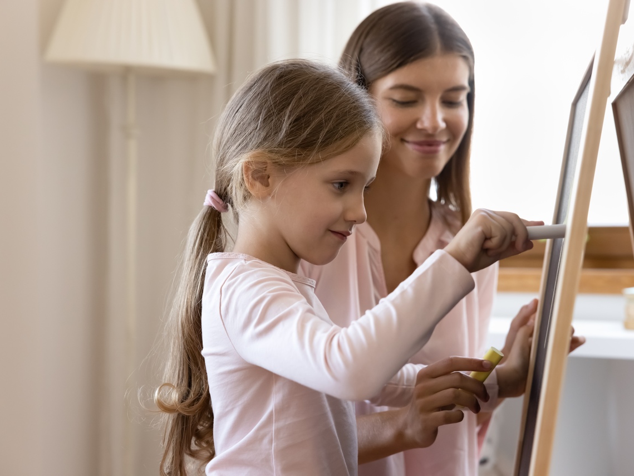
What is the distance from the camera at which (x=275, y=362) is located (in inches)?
27.3

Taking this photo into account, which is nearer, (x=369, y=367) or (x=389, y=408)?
(x=369, y=367)

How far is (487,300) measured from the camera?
135 cm

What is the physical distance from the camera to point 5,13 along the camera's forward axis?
6.15 ft

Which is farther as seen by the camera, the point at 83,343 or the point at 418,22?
the point at 83,343

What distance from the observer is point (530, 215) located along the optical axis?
2.16 m

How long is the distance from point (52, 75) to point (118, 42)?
332 mm

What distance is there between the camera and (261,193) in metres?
0.85

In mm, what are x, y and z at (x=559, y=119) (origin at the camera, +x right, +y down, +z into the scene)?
(760, -370, 2102)

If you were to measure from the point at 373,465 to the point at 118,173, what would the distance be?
1304 millimetres

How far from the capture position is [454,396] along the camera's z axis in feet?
2.79

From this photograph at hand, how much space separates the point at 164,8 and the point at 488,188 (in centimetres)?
113

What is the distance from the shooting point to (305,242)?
0.83 metres

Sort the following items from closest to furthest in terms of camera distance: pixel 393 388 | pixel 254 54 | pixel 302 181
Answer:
pixel 302 181
pixel 393 388
pixel 254 54

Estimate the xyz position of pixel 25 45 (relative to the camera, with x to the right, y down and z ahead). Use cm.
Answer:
(-81, -53, 187)

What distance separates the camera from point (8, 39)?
1871 millimetres

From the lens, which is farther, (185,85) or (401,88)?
(185,85)

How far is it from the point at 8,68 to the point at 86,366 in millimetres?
907

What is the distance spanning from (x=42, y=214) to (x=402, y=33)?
1.22m

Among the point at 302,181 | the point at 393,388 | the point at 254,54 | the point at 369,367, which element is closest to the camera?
the point at 369,367

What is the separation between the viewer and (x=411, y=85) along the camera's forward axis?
1145mm

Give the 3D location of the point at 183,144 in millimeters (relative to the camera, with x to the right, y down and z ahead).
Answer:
(-411, -289, 2069)

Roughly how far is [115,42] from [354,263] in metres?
0.94
